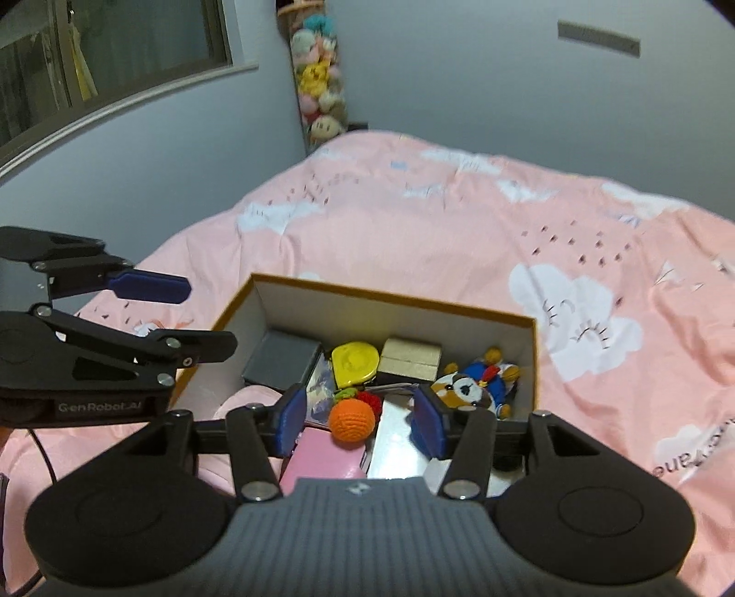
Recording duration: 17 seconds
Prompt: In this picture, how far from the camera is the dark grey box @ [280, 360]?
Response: Estimated at 0.371 meters.

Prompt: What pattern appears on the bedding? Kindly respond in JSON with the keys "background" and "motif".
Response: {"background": "pink", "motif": "white clouds"}

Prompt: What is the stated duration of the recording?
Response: The stated duration of the recording is 17 seconds.

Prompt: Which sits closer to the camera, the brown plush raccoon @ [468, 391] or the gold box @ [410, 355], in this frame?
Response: The brown plush raccoon is closer.

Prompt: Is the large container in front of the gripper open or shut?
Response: Open at the top.

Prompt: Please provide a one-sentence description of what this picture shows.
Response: A black gripper is positioned over a box of assorted small objects resting on a bed, with a second gripper visible at the left.

